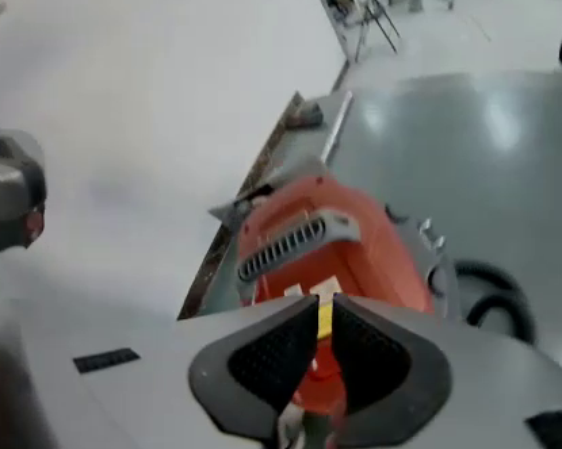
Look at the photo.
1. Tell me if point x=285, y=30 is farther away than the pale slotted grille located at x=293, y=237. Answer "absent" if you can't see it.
yes
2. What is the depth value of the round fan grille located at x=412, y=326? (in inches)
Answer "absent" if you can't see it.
absent
